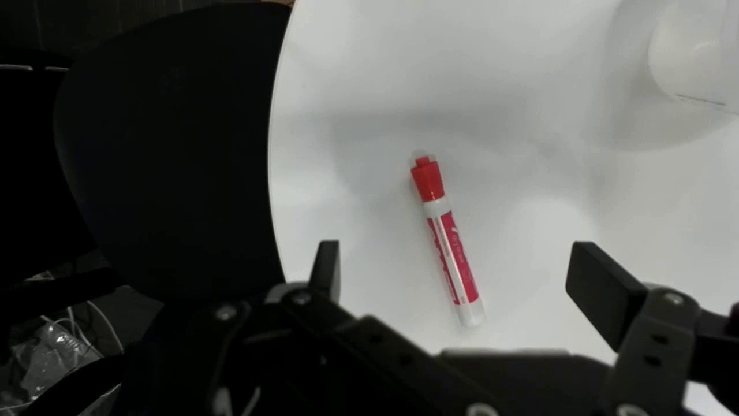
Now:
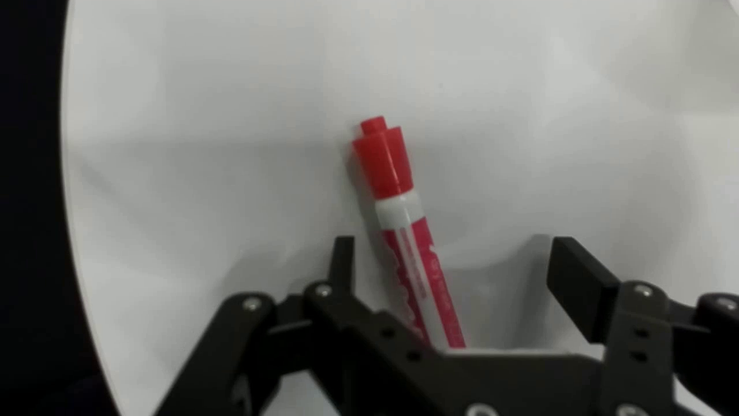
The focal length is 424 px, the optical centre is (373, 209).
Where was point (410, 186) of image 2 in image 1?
[442, 194]
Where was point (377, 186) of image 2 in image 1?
[424, 194]
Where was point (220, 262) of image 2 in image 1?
[342, 230]
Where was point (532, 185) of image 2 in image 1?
[519, 193]
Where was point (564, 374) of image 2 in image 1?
on the gripper
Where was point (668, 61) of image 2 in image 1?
[610, 118]
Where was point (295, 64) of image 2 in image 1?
[380, 126]
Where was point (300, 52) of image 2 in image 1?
[383, 120]
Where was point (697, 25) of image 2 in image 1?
[630, 95]
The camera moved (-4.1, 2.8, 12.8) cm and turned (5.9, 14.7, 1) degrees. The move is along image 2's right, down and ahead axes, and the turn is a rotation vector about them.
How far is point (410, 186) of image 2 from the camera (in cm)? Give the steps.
Match in image 1: (442, 194)
Lens distortion: small
Without the rotation = (442, 194) rotated by (-5.9, -14.7, -1) degrees = (333, 238)
Shift in x = 333 - 410 = -77 px
Pixels from centre = 333 - 373 = -40 px
Depth = (focal length × move right - pixels from centre × move ahead) / shift = (424 × (-4.1) - (-40) × 12.8) / (-77) = (-1738.4 - (-512)) / (-77) = -1226.4 / (-77) = 15.9 cm
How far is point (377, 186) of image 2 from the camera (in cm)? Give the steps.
Match in image 1: (424, 194)
Lens distortion: small
Without the rotation = (424, 194) rotated by (-5.9, -14.7, -1) degrees = (315, 238)
Shift in x = 315 - 377 = -62 px
Pixels from centre = 315 - 373 = -58 px
Depth = (focal length × move right - pixels from centre × move ahead) / shift = (424 × (-4.1) - (-58) × 12.8) / (-62) = (-1738.4 - (-742.4)) / (-62) = -996 / (-62) = 16.1 cm
